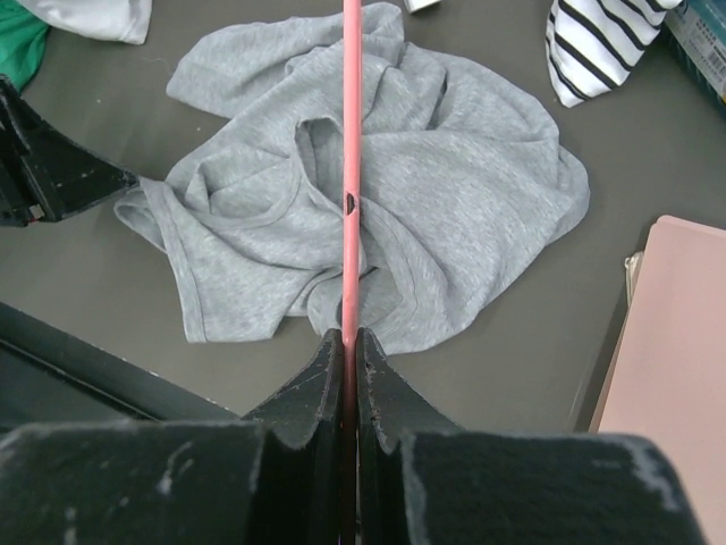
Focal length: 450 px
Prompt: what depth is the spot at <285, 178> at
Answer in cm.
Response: It's 36.3 centimetres away.

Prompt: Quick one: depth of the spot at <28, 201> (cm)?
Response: Looks like 31.7 centimetres.

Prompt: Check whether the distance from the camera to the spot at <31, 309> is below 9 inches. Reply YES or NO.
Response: NO.

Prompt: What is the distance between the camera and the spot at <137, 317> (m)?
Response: 0.404 metres from the camera.

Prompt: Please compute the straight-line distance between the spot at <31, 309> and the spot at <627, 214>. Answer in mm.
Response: Somewhere around 540 millimetres.

